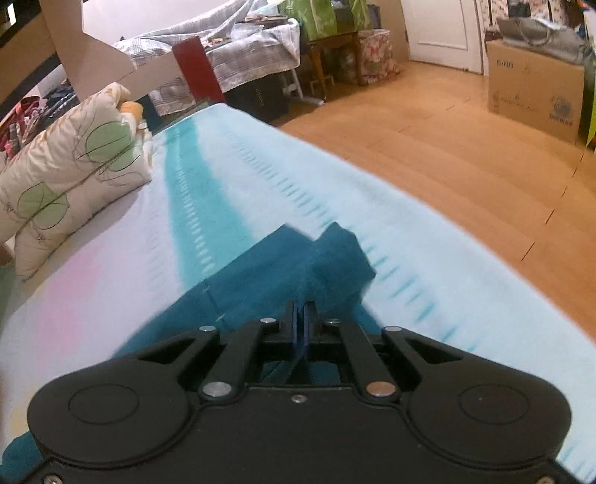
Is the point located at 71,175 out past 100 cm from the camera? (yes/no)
No.
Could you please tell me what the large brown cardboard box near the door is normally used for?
It is normally used for storing or transporting things.
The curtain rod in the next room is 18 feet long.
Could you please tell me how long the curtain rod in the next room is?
It is 18 feet long.
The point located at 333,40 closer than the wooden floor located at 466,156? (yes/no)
No.
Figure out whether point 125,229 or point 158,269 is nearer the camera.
Point 158,269.
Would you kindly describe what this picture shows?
A black gripper is held over a teal cloth in a lived-in room, with a folded leaf-print item to the left and various belongings in the background.
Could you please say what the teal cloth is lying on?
It is lying on a pale sheet with turquoise stripes and markings.
